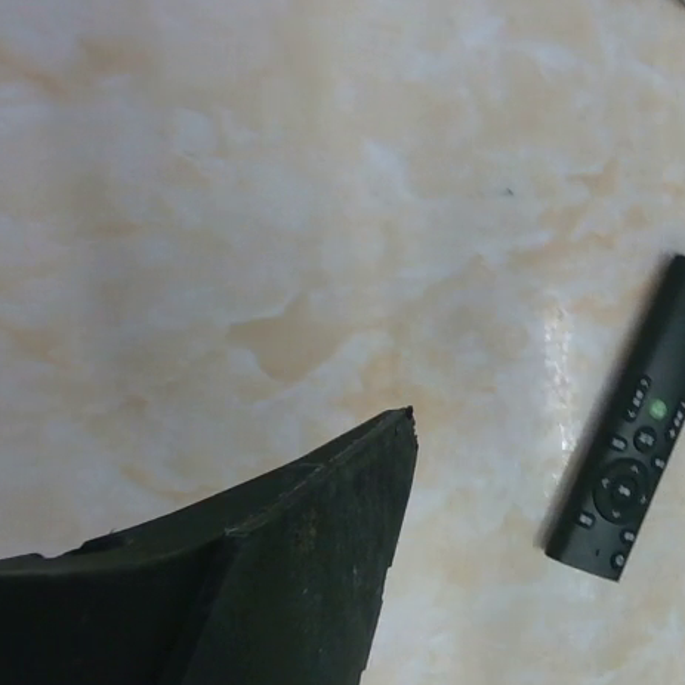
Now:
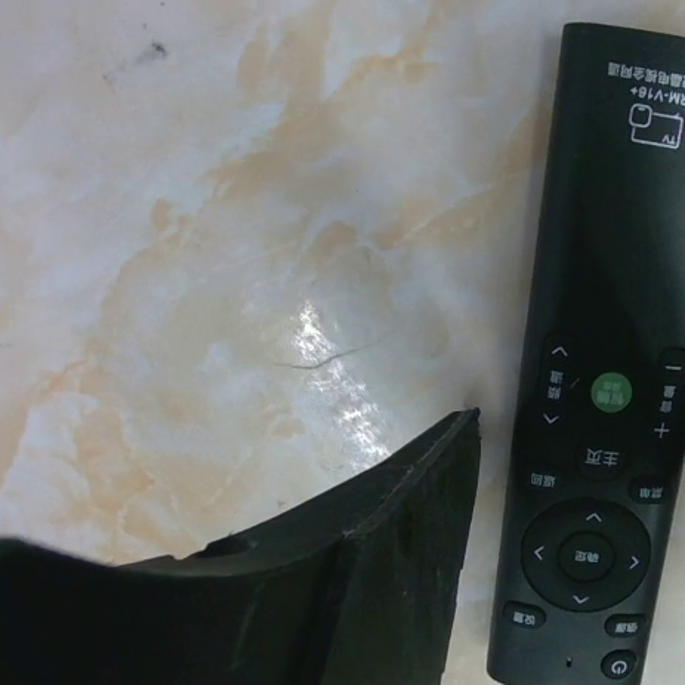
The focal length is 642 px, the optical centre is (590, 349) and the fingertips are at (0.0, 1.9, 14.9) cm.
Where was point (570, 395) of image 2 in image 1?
[642, 405]
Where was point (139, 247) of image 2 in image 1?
[457, 271]
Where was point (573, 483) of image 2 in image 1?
[630, 449]
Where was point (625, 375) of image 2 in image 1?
[664, 402]
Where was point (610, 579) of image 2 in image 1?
[631, 506]
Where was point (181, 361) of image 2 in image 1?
[450, 335]
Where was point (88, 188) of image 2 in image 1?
[447, 235]
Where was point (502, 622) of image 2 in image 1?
[570, 522]
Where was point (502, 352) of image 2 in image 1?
[602, 383]
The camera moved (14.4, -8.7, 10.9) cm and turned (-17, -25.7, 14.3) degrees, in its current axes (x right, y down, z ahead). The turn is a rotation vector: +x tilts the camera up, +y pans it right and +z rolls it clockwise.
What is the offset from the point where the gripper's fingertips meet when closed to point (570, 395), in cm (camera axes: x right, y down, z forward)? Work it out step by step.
Same point in image 1: (642, 405)
Lens distortion: small
With the camera's turn undone = (642, 405) rotated by (17, 25.7, -14.3) degrees = (959, 145)
Parallax in x = 959 − 570 = 389 px
Pixels from centre = 959 − 590 = 369 px
Depth = (focal length × move right − pixels from centre × move ahead) / parallax = (642 × 14.4 − 369 × 10.9) / 389 = (9244.8 − 4022.1) / 389 = 5222.7 / 389 = 13.4 cm
Right of the camera = (x − centre x) × depth / focal length = (570 − 590) × 13.4 / 642 = -0.4 cm
Down from the camera = (y − centre y) × depth / focal length = (395 − 349) × 13.4 / 642 = 1.0 cm
From the fingertips = (right, down, depth) − fingertips = (-0.4, 1.0, 13.4) − (0.0, 1.9, 14.9) = (-0.4, -0.9, -1.5) cm
Between the fingers? maybe
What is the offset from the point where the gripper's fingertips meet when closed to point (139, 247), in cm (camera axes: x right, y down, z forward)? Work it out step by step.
Same point in image 1: (457, 271)
Lens distortion: small
With the camera's turn undone = (457, 271) rotated by (17, 25.7, -14.3) degrees = (707, 64)
Parallax in x = 707 − 139 = 568 px
Pixels from centre = 707 − 590 = 117 px
Depth = (focal length × move right − pixels from centre × move ahead) / parallax = (642 × 14.4 − 117 × 10.9) / 568 = (9244.8 − 1275.3) / 568 = 7969.5 / 568 = 14.0 cm
Right of the camera ≈ -10.0 cm
Down from the camera ≈ -2.2 cm
From the fingertips = (right, down, depth) − fingertips = (-10.0, -2.2, 14.0) − (0.0, 1.9, 14.9) = (-10.0, -4.1, -0.9) cm
Between the fingers? no
